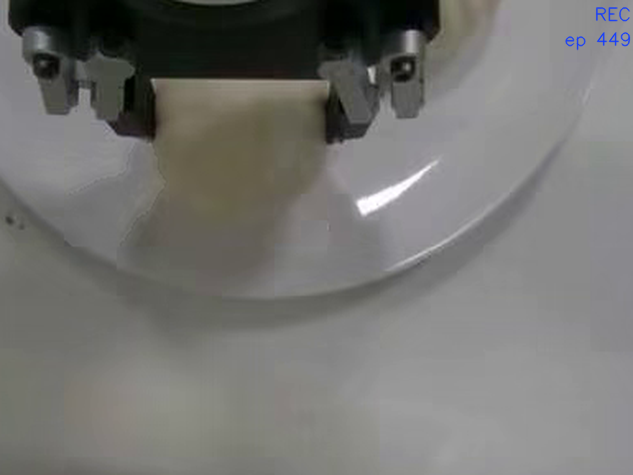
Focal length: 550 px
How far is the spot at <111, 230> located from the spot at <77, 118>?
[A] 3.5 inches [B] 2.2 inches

B

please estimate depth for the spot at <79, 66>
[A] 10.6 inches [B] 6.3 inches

B

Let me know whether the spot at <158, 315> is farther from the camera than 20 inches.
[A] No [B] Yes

A

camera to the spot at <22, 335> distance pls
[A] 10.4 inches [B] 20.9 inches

A

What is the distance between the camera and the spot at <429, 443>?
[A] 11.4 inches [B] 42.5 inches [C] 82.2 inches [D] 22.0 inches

A

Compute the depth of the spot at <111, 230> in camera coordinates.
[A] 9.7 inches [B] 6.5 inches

A

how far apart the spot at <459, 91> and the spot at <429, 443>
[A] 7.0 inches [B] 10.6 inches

A

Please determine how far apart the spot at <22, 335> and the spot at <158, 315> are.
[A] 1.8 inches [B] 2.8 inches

B

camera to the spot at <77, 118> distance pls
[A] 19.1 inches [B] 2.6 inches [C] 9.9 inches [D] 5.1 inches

C

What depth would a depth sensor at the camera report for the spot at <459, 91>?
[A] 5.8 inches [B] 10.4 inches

B

